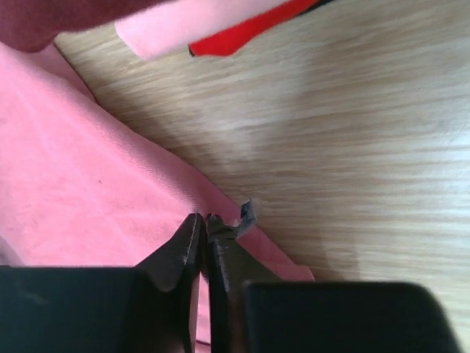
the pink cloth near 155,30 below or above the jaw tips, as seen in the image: above
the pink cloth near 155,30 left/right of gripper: left
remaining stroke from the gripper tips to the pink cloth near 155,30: 0.8 cm
